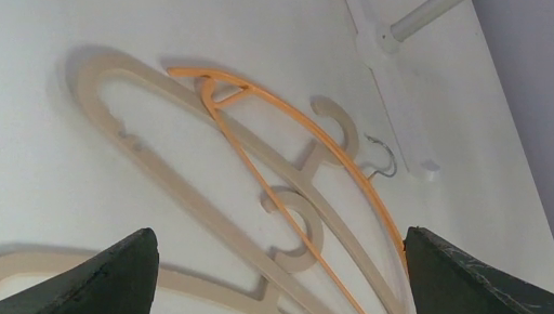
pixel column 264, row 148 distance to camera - 45.9 cm
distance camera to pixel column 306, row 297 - 42.7 cm
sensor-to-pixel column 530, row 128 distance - 82.5 cm
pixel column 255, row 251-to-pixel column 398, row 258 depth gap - 10.7 cm
